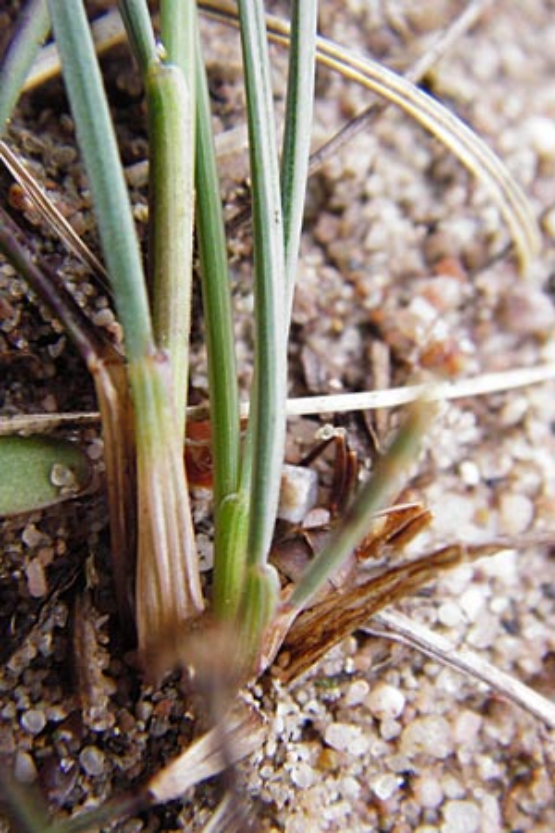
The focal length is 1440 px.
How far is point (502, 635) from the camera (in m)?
0.081
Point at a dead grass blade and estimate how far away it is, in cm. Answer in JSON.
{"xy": [209, 754], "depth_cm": 6.6}
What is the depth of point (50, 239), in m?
0.076
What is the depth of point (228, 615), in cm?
6.8
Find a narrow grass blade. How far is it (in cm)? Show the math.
Location: (219, 354)
Endpoints: (197, 26), (230, 615)
Span in pixels = √((230 - 197)² + (615 - 26)²) = 590 px
True span ≈ 2.8 cm
Distance = focal length × true span / span in pixels = 1440 × 2.8 / 590 = 6.8 cm
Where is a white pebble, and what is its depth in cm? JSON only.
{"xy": [296, 493], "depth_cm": 7.7}
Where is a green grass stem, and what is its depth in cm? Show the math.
Location: (172, 223)
Endpoints: (161, 63), (184, 437)
Span in pixels = √((184 - 161)² + (437 - 63)²) = 375 px
True span ≈ 1.8 cm
Distance = focal length × true span / span in pixels = 1440 × 1.8 / 375 = 6.9 cm
